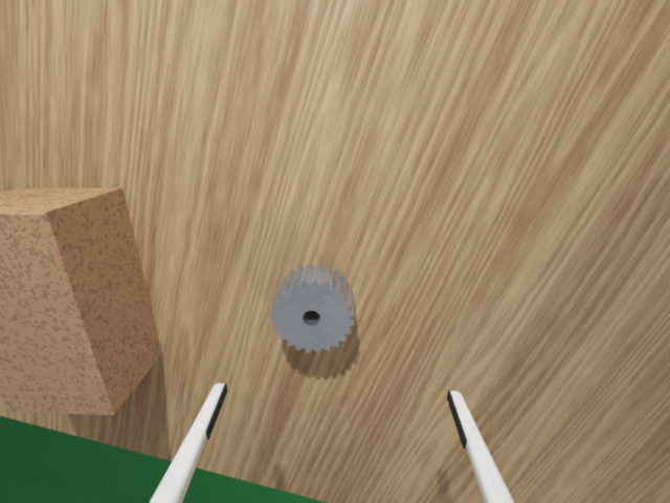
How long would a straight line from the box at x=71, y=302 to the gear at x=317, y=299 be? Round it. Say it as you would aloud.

Twelve centimetres.

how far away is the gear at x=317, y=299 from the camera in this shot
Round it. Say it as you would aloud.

Nineteen centimetres.

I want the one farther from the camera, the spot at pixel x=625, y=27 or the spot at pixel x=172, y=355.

The spot at pixel x=172, y=355.

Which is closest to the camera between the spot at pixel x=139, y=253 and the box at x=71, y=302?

The box at x=71, y=302.

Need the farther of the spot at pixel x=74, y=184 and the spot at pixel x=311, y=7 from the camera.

The spot at pixel x=74, y=184.

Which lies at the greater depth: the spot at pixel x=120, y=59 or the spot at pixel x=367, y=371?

The spot at pixel x=367, y=371.

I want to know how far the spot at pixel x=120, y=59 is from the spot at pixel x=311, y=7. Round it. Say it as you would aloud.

Ten centimetres.

